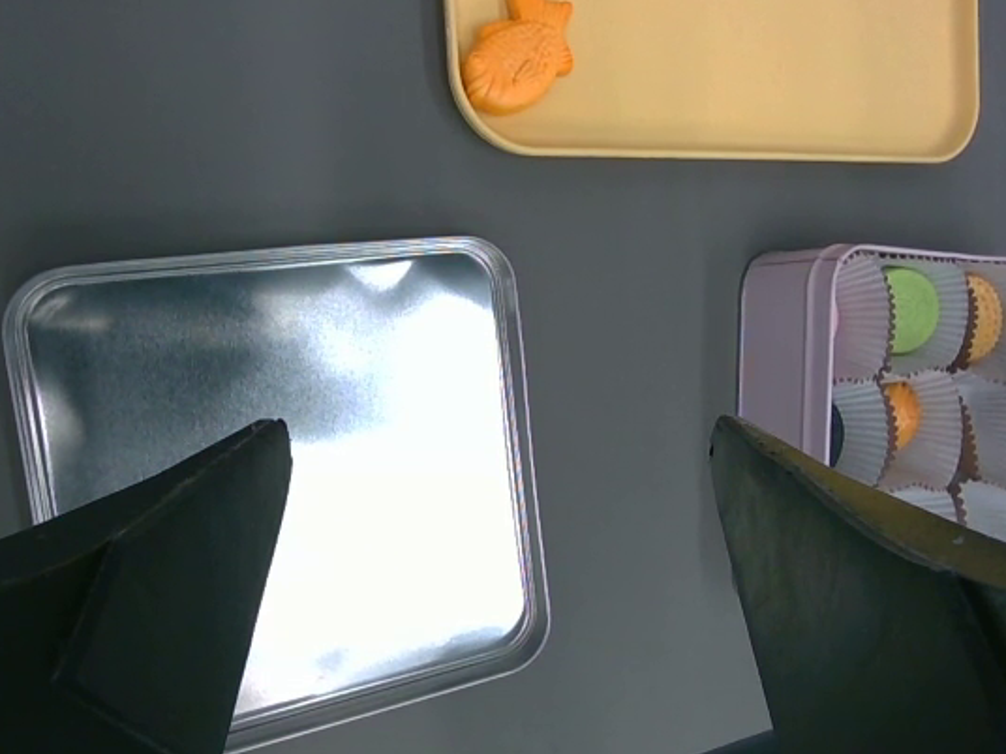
Q1. I'm trying to figure out if the yellow tray or the fish-shaped orange cookie is closer to the camera. Which?
A1. The fish-shaped orange cookie.

Q2. Let's figure out how wide the fish-shaped orange cookie is. Roughly is fine.
A2. 4 cm.

